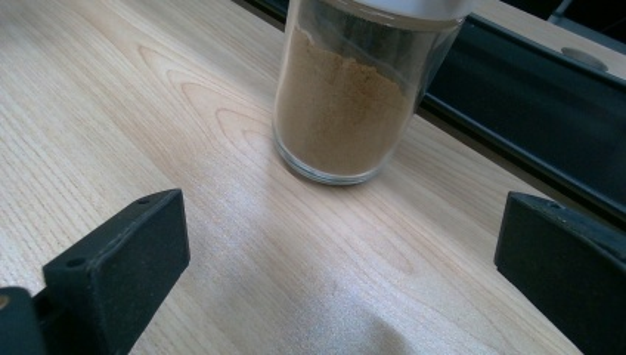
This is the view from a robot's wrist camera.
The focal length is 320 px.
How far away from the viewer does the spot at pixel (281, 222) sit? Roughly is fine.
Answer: That's 11 cm.
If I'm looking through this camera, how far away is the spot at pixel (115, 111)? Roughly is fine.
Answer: Maybe 13 cm.
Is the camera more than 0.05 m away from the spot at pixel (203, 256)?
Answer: Yep
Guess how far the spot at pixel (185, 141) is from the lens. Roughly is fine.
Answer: Approximately 13 cm.
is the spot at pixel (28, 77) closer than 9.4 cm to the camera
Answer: Nope
